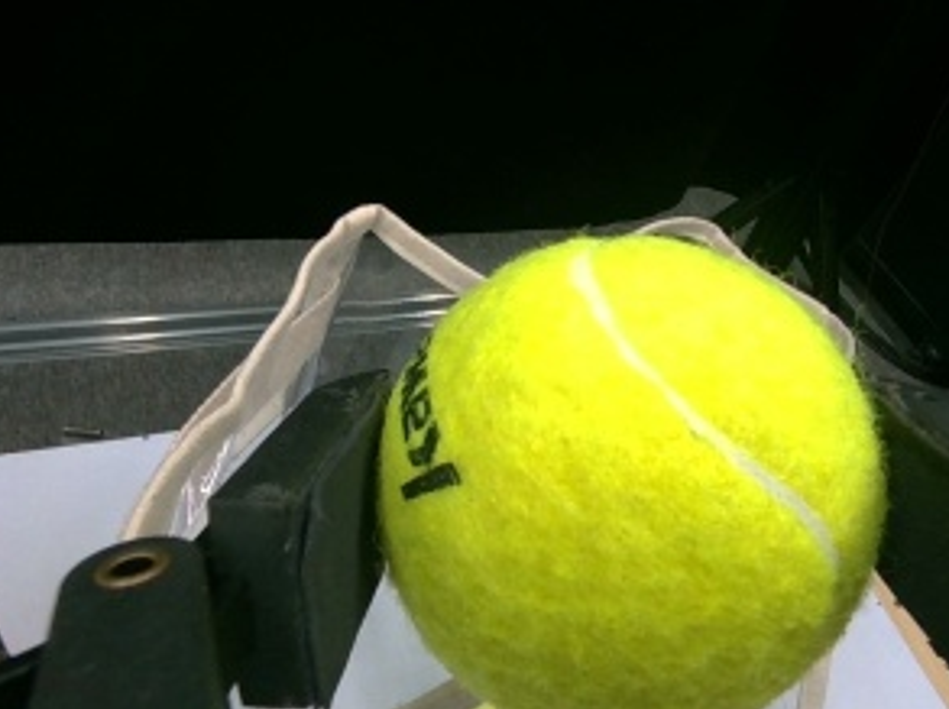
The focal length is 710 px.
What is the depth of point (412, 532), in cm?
8.1
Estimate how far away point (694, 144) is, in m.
1.411
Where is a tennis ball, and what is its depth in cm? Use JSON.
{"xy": [633, 467], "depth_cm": 6.9}
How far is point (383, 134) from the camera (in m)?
1.165
